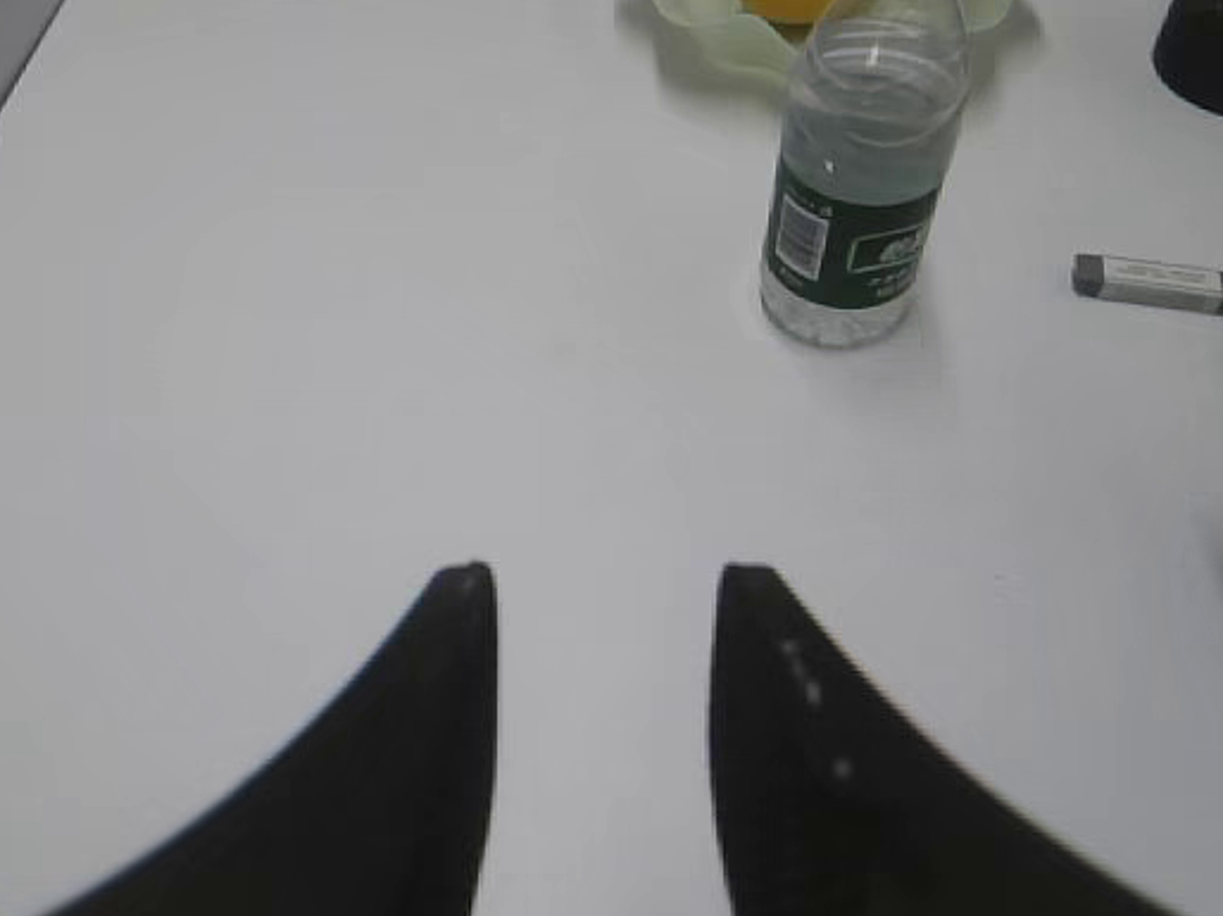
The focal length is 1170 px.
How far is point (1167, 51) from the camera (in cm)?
55.4
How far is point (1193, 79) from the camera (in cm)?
54.1
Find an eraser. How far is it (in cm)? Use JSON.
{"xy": [1102, 277], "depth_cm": 46.2}
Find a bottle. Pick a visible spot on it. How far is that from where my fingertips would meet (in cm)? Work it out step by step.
Where the fingertips would meet: pixel (602, 682), depth ≈ 12.0 cm
Bottle: pixel (879, 74), depth ≈ 36.9 cm
Ahead = object depth − fingertip depth = 36.9 − 12.0 = 24.9 cm
Right of the fingertips ≈ 9.3 cm
Down from the fingertips ≈ -11.8 cm
Straight-line distance = √(ahead² + right² + down²) = √(24.9² + 9.3² + (-11.8)²) = 29.1 cm
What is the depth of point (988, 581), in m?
0.386
